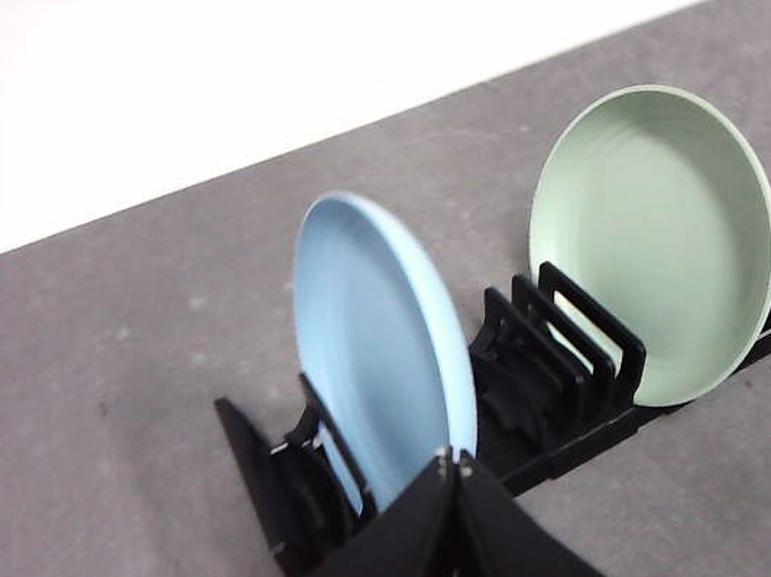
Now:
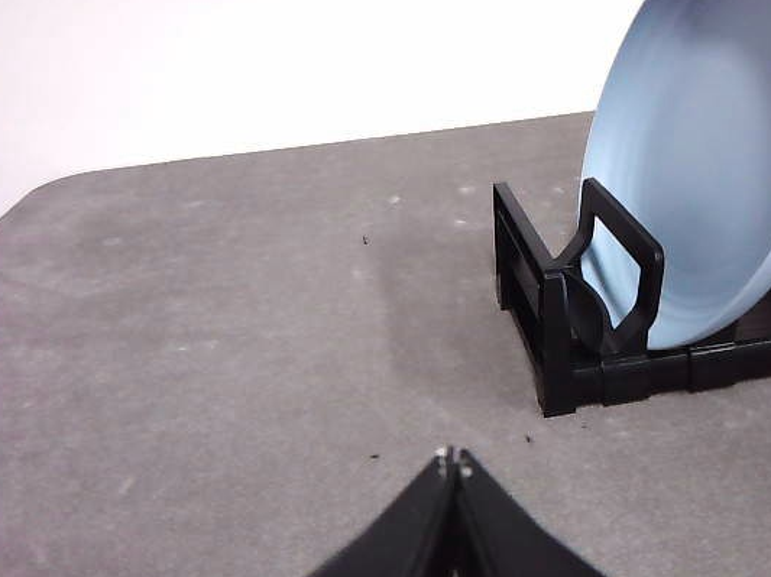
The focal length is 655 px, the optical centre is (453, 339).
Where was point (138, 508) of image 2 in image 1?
out of view
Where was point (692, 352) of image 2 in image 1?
hidden
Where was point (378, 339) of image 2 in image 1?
[144, 559]
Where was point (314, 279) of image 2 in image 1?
[61, 485]
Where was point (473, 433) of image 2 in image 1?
out of view
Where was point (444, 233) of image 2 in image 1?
[185, 379]
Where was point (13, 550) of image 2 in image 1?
out of view
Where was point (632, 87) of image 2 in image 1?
[319, 276]
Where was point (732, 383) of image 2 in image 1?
hidden
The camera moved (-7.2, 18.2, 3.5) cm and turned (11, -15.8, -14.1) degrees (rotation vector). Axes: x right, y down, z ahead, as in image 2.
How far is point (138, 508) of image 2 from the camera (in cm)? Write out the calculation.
In image 1: out of view, so can't triangulate
Estimated depth ≈ 29.3 cm
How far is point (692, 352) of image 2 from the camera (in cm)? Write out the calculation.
In image 1: hidden, so can't triangulate
Estimated depth ≈ 31.8 cm
